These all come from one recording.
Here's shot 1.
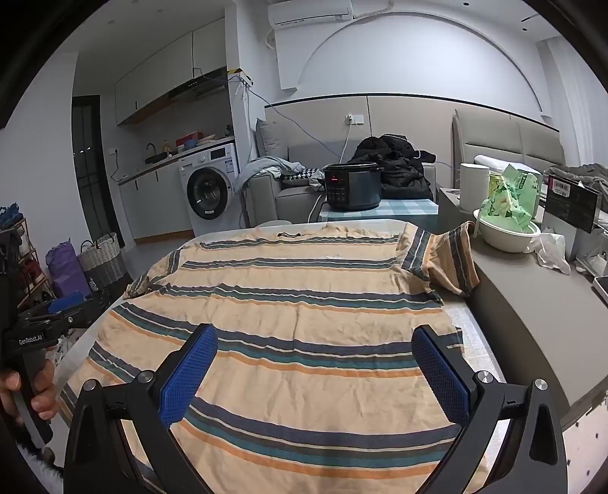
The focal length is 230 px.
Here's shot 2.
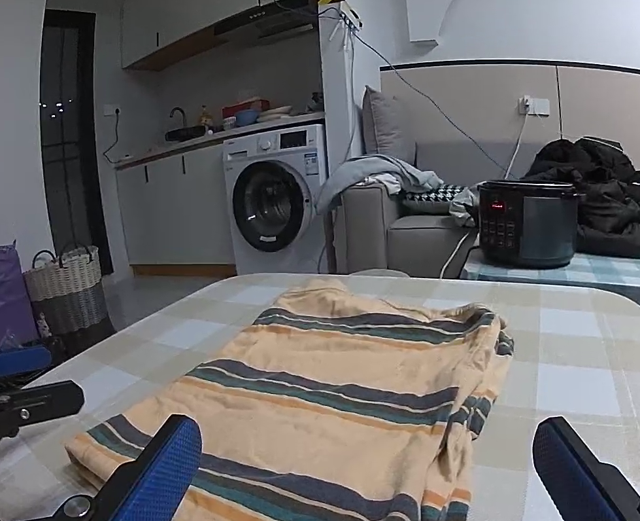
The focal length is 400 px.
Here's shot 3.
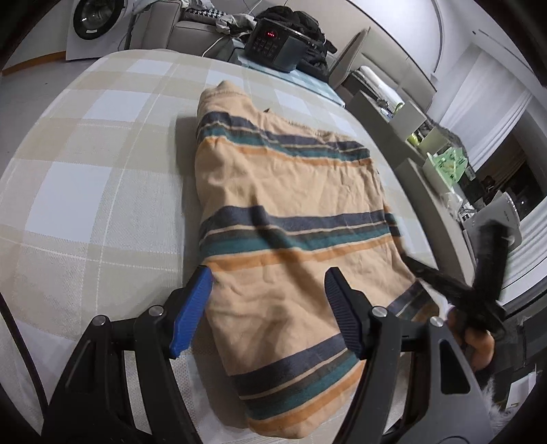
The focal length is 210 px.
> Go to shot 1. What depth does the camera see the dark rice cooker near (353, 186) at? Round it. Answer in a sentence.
The distance between the lens and the dark rice cooker near (353, 186) is 1.1 m.
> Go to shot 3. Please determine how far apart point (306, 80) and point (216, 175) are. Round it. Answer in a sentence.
In the real scene, point (306, 80) and point (216, 175) are separated by 1.2 m, point to point.
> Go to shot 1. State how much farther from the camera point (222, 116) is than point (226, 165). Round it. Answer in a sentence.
The range offset of point (222, 116) beyond point (226, 165) is 0.3 m.
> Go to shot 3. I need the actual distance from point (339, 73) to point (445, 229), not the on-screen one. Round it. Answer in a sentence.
A straight line from point (339, 73) to point (445, 229) would be 2.7 m long.
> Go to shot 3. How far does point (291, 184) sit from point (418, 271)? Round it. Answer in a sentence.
The straight-line distance between point (418, 271) and point (291, 184) is 0.2 m.
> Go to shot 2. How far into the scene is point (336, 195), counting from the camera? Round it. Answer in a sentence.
The depth at point (336, 195) is 1.9 m.
